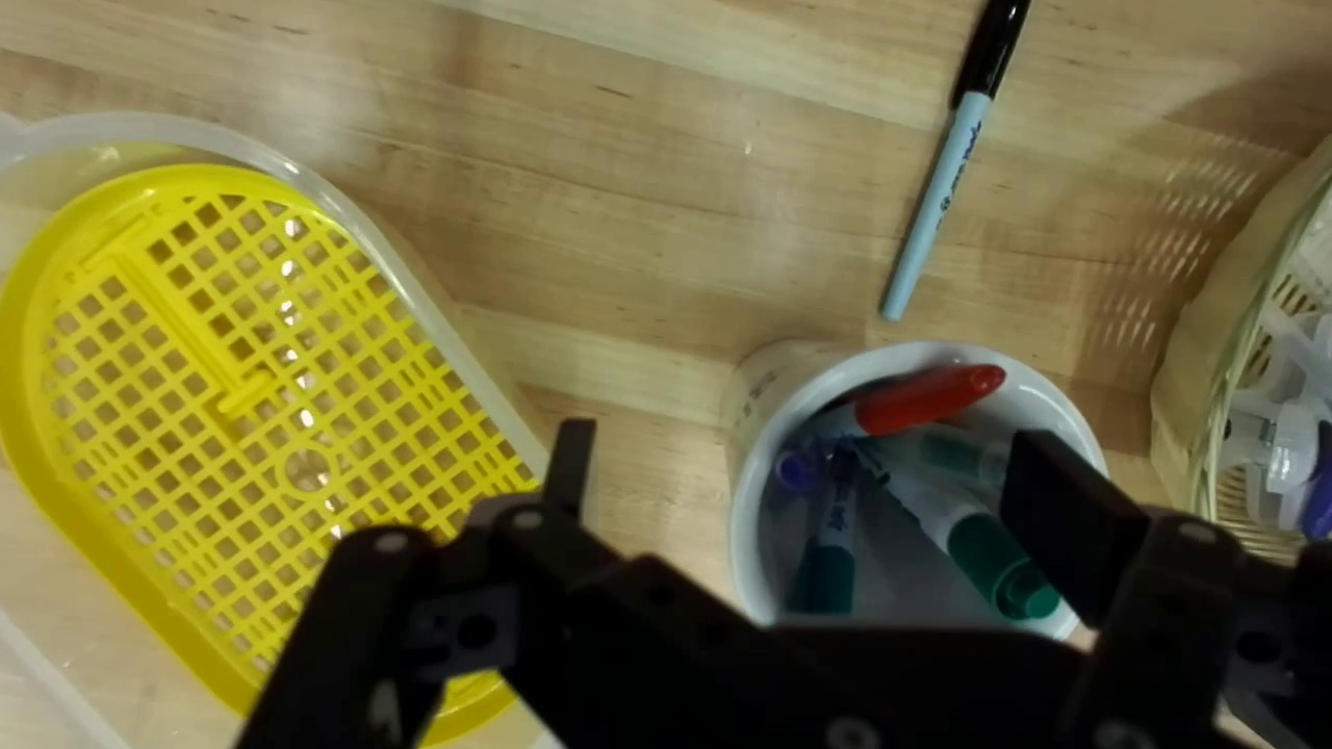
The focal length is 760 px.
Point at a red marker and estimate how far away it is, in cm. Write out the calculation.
Location: (929, 398)
Opposite edges: (814, 433), (1004, 372)
Size in pixels = sqrt((1004 - 814)^2 + (433 - 372)^2) = 200 px
Real size ≈ 4.7 cm
Distance from the camera = focal length * real size / size in pixels = 760 * 4.7 / 200 = 17.9 cm
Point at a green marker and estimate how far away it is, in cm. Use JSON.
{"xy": [989, 557], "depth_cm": 18.0}
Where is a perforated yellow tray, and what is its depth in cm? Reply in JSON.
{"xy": [240, 437], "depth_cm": 29.1}
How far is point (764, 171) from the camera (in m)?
0.29
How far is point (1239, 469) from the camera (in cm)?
30.6
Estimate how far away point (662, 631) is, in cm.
8.5
